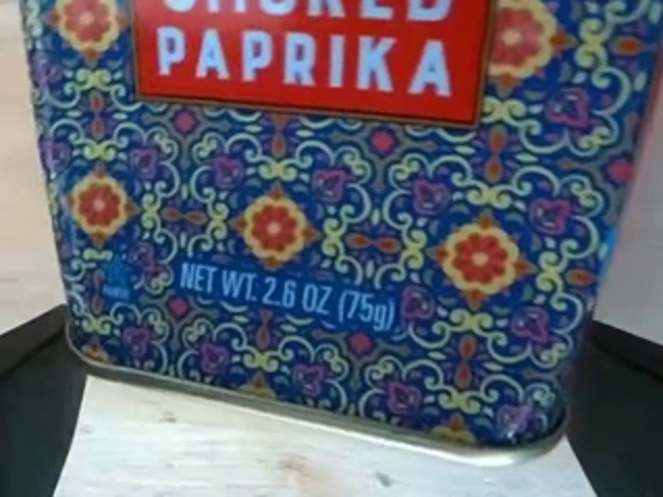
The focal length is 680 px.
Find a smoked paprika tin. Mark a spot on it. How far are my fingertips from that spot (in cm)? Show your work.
Where the fingertips would meet: at (319, 336), depth ≈ 11.0 cm
Smoked paprika tin: at (339, 150), depth ≈ 7.3 cm
Ahead = object depth − fingertip depth = 7.3 − 11.0 = -3.7 cm
Right of the fingertips ≈ -0.1 cm
Down from the fingertips ≈ -2.6 cm
Straight-line distance = √(ahead² + right² + down²) = √((-3.7)² + (-0.1)² + (-2.6)²) = 4.5 cm
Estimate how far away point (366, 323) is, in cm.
7.9
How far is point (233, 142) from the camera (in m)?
0.076
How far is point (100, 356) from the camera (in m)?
0.093
